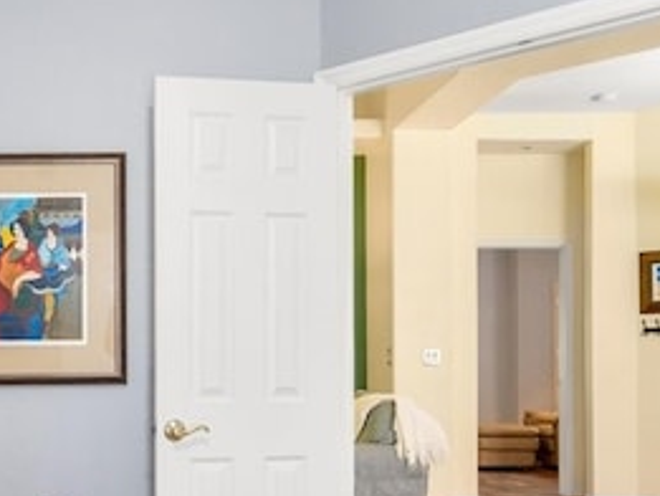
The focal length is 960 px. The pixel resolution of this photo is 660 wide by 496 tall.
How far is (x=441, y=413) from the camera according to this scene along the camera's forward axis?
24.8 feet

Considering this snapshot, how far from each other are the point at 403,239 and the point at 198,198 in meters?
4.54

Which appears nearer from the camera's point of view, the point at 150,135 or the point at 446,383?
the point at 150,135

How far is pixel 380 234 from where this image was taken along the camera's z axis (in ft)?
25.8

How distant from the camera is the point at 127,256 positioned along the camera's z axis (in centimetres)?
337

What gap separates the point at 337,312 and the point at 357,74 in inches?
32.3

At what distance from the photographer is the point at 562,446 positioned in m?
8.58

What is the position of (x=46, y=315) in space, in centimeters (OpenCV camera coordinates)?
(-100, 23, 328)

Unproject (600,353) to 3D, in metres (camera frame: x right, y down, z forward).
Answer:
(2.11, 0.87, 8.12)

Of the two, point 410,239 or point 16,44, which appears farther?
point 410,239

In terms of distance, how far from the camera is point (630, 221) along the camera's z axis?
832 cm

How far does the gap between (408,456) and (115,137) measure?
324cm

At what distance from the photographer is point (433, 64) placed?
3.28m

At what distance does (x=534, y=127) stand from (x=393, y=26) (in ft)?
16.4

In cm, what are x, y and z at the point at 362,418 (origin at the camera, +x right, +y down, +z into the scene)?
(20, 108, 606)

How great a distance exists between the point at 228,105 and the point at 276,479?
1298 millimetres

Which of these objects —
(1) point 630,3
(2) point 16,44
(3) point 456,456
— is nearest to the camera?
(1) point 630,3

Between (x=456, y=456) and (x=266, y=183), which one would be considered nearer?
(x=266, y=183)

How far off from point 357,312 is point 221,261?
535 cm

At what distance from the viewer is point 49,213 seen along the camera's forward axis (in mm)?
3305

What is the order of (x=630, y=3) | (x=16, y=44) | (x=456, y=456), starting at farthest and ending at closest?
(x=456, y=456) > (x=16, y=44) > (x=630, y=3)

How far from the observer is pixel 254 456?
3249mm

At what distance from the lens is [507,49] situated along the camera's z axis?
314cm
